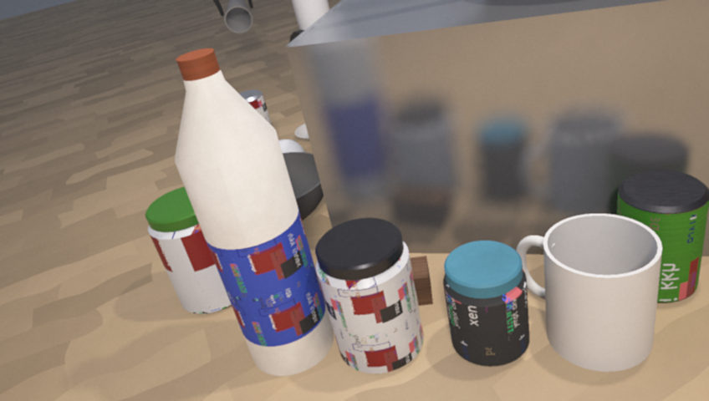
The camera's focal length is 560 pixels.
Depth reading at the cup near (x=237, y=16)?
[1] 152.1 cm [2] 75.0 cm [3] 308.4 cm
[1] 152.1 cm
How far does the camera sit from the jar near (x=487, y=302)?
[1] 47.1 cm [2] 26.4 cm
[1] 47.1 cm
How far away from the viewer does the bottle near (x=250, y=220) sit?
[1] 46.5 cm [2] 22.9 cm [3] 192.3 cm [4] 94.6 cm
[1] 46.5 cm
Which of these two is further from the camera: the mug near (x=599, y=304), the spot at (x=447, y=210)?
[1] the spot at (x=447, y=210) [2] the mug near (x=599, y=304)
[1] the spot at (x=447, y=210)
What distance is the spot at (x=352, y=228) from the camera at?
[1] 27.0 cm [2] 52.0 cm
[2] 52.0 cm
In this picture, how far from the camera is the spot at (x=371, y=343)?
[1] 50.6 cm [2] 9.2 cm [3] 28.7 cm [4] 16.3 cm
[1] 50.6 cm
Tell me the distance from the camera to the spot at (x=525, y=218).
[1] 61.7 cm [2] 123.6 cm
[1] 61.7 cm
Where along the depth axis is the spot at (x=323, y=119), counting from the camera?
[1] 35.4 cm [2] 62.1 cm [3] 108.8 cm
[2] 62.1 cm
